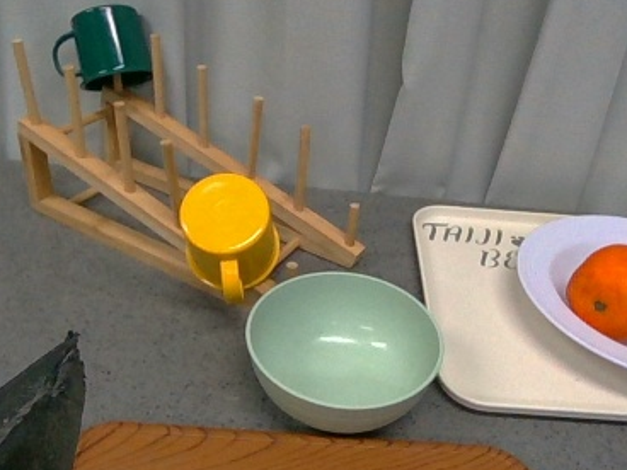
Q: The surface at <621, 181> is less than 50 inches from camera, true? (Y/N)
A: Y
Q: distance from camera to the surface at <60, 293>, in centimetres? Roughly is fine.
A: 58 centimetres
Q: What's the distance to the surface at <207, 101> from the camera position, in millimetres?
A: 668 millimetres
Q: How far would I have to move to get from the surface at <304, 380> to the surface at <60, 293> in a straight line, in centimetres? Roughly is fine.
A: 23 centimetres
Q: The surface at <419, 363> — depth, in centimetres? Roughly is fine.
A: 49 centimetres
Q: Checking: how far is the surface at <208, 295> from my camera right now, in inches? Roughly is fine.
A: 23 inches
